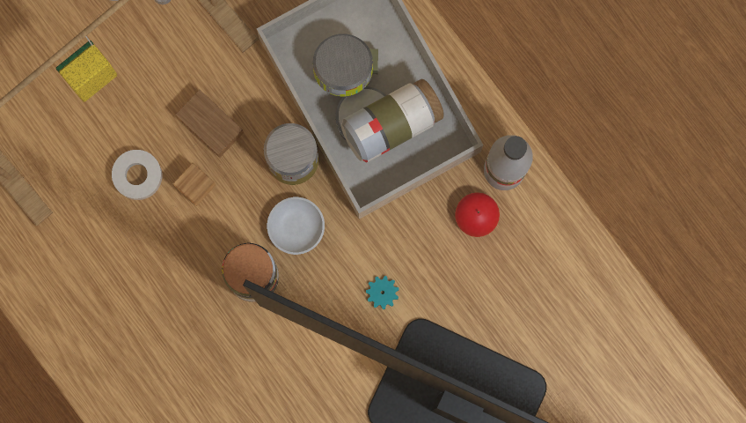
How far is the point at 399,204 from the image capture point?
9.672ft

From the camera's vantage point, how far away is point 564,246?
2942 millimetres

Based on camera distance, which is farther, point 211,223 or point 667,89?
point 667,89

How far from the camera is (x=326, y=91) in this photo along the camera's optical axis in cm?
291.1

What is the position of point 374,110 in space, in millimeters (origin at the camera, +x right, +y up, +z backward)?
(2, 140, -2858)

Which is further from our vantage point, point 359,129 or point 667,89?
point 667,89

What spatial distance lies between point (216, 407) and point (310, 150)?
0.39 metres

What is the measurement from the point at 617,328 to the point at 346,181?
1.446 ft

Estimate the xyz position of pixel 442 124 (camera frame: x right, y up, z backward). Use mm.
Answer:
(100, 125, -2958)

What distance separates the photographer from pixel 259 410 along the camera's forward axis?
2915 mm

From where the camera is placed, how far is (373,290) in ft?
9.60

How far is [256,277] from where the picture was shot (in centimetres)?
279.1

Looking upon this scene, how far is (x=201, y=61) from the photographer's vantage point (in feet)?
9.75

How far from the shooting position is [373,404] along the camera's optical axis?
290.6 cm

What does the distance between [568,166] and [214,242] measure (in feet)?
3.37

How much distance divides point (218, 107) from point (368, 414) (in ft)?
1.59
